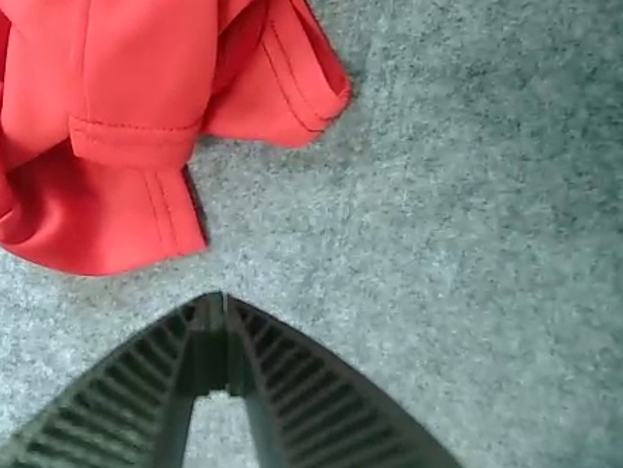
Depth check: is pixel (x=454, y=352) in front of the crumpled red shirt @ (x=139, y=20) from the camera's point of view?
no
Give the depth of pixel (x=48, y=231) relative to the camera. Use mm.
about 247 mm
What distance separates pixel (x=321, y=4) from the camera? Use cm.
about 25.0 cm
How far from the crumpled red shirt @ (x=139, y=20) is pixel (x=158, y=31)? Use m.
about 0.007 m
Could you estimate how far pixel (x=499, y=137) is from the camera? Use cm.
about 24.8 cm
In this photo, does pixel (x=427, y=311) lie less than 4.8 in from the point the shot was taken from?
no
